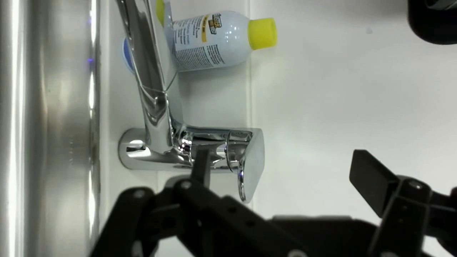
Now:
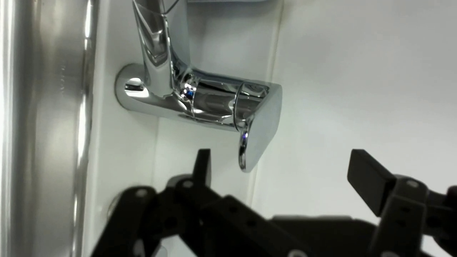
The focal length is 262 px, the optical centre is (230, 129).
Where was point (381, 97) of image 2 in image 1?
[342, 127]
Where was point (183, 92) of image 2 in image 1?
[182, 147]
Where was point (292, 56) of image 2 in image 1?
[266, 103]
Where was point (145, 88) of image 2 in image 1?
[146, 148]
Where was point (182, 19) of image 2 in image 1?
[176, 90]
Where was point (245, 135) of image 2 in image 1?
[241, 173]
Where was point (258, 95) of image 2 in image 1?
[245, 140]
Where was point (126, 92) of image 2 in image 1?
[128, 154]
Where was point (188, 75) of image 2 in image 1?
[184, 132]
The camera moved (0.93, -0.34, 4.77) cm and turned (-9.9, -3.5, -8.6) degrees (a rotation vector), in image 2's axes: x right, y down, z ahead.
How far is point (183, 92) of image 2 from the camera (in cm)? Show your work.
Same point in image 1: (182, 147)
Lens distortion: small
Corrected for the turn = (182, 147) rotated by (9.9, 3.5, 8.6) degrees = (199, 96)
Shift in x = 199 - 183 = 16 px
Pixels from centre = 199 - 230 = -31 px
Depth = (focal length · move right - pixels from centre · move ahead) / shift = (262 · 0.93 - (-31) · 4.77) / 16 = (243.66 - (-147.87)) / 16 = 391.53 / 16 = 24.5 cm
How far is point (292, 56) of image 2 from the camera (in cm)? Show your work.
Same point in image 1: (266, 103)
Lens distortion: small
Corrected for the turn = (266, 103) rotated by (9.9, 3.5, 8.6) degrees = (291, 63)
Shift in y = 63 - 56 = 7 px, too small to triangulate
Estimated depth ≈ 30.0 cm
